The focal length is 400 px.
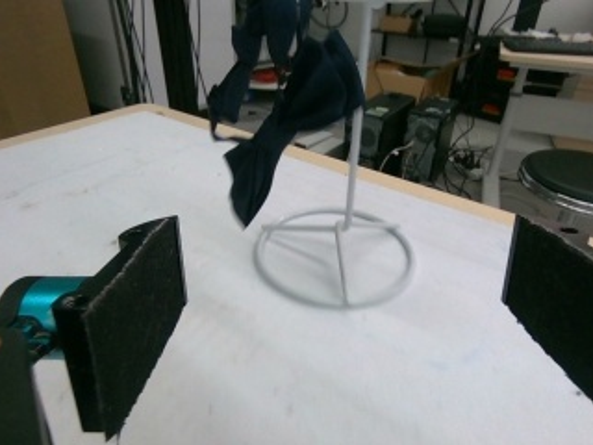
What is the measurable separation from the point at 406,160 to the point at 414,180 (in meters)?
0.10

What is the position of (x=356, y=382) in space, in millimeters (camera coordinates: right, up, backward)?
(36, -96, -241)

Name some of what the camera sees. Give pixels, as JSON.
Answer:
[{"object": "cloth", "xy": [288, 102]}]

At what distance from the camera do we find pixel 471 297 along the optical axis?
304 millimetres

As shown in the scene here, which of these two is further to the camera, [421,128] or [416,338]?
[421,128]

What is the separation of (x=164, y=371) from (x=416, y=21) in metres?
3.32

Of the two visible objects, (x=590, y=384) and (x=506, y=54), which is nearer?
(x=590, y=384)

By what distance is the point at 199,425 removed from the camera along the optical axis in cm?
21.8

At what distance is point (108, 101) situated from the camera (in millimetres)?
2325

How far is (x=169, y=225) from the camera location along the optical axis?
9.2 centimetres

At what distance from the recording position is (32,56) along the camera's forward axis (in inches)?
67.47

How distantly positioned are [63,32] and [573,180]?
2.04 meters

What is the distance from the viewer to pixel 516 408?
225 millimetres

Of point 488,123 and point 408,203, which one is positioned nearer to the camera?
point 408,203

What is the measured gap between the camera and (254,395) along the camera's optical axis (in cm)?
23.3

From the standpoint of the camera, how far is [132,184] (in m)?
0.45

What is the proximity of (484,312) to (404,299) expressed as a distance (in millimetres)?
57

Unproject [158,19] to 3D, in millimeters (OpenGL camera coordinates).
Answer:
(-469, 690, -1367)
